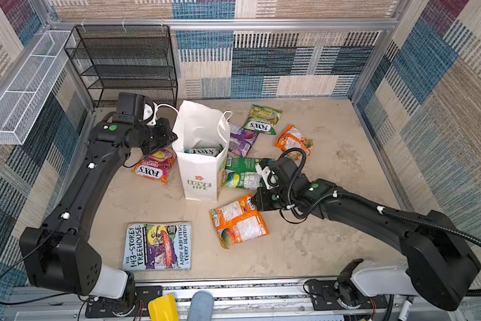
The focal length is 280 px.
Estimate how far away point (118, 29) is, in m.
0.950
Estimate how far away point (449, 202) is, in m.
0.784
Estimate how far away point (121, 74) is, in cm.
115.6
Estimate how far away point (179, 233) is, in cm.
83.8
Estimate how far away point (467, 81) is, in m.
0.721
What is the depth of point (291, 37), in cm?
106.1
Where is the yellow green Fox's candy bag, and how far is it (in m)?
(260, 119), 1.124 m
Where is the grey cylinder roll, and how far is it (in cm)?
(199, 319), 68.9 cm
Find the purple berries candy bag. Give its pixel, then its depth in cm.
(242, 140), 106.9 cm
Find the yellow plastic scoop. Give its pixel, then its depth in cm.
(164, 317), 71.5 cm
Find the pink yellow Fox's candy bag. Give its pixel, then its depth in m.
(157, 165), 0.981 m
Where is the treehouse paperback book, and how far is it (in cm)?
(148, 247), 81.4 cm
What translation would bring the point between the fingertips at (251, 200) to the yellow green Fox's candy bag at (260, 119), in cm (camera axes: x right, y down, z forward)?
7.6, -26.1, 26.3
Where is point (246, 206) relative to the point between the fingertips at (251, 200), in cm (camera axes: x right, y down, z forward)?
-1.7, 1.8, 0.2
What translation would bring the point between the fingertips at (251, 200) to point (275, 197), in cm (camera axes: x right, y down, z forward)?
4.7, -4.1, -12.2
